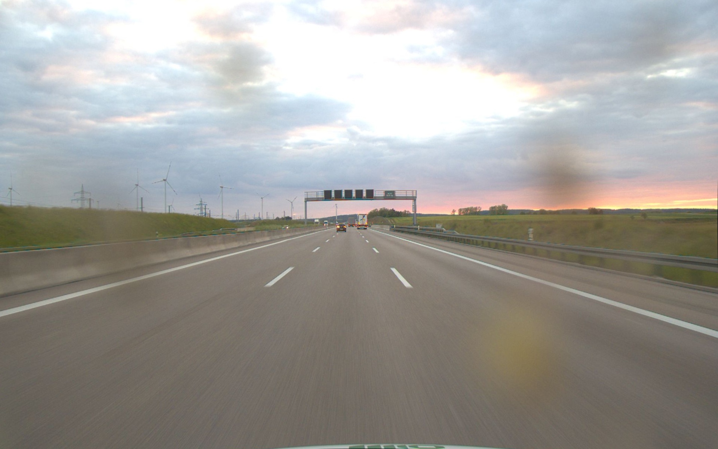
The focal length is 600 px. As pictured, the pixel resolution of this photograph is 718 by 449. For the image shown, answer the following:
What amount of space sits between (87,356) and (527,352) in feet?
16.9

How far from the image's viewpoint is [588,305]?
11.7 metres

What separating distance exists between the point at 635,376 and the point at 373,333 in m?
3.45

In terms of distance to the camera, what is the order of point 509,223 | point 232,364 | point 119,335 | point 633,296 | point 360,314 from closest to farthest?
point 232,364
point 119,335
point 360,314
point 633,296
point 509,223

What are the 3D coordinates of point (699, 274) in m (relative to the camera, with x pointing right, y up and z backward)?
(8.80, -1.34, -15.88)

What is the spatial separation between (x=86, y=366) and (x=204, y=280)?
9586mm

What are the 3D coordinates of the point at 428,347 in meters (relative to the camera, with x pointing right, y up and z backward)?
(0.79, -1.50, -7.52)

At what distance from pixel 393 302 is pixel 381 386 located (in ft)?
20.1

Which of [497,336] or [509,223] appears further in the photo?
[509,223]

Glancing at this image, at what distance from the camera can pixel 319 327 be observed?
346 inches

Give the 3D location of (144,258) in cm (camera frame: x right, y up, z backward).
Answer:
(-735, -121, -2014)

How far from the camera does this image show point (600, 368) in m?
6.47

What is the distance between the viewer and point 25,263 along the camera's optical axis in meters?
12.9

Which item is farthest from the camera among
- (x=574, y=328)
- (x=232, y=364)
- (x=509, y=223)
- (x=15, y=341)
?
(x=509, y=223)

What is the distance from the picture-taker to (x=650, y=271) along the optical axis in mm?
18495

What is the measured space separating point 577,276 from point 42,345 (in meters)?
15.0

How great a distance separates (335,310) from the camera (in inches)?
416

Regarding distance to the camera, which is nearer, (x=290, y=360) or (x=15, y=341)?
(x=290, y=360)

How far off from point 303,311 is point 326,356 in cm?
363

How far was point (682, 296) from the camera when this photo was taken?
13.3m

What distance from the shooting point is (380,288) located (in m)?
14.2

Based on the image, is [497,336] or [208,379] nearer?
[208,379]

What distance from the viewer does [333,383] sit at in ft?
18.9
